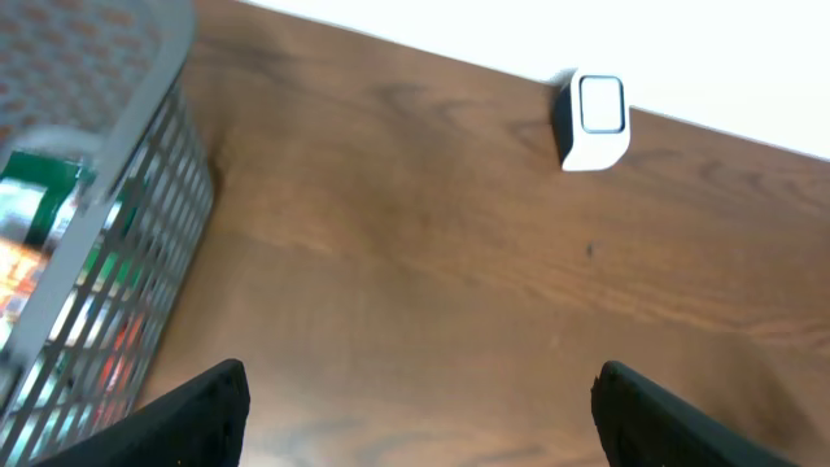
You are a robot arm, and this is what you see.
Please give the three-axis offset from the jaws to the basket located at (x=94, y=52).
=> left 11 in / up 2 in / forward 12 in
